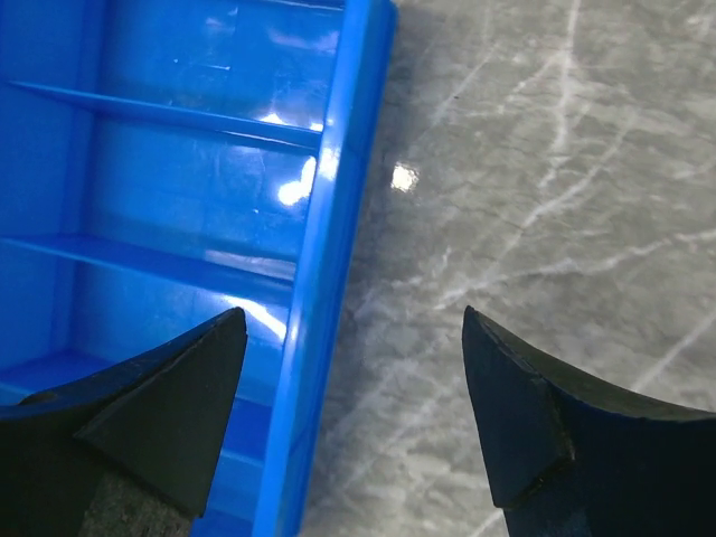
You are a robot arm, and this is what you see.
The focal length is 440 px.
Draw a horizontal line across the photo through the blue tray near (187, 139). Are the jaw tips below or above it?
The jaw tips appear below the blue tray near (187, 139) in the photo.
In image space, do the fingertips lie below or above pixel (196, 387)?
The fingertips appear above pixel (196, 387) in the picture.
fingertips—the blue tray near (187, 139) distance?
About 188 mm straight-line.
